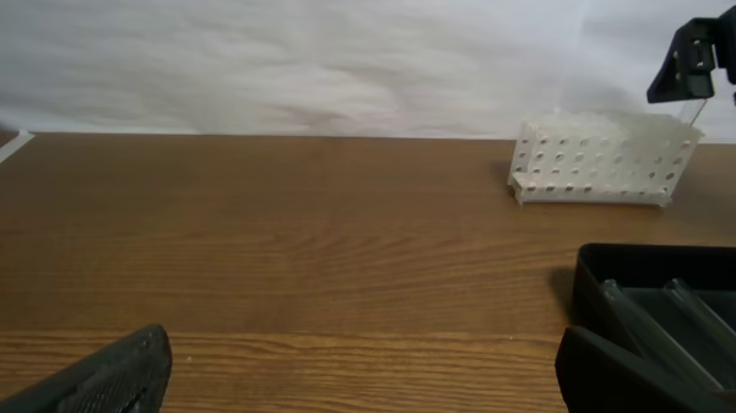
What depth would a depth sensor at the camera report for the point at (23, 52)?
56.4 centimeters
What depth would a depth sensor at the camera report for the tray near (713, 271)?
33.8 centimeters
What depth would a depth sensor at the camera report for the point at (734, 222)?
44.5 centimeters
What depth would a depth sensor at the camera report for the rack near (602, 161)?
44.6 centimeters
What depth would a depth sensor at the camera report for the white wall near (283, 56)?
56.3 centimeters
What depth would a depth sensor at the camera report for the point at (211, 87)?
58.8 centimeters
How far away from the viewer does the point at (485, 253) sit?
39.3 centimeters
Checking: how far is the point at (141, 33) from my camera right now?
54.8 centimeters
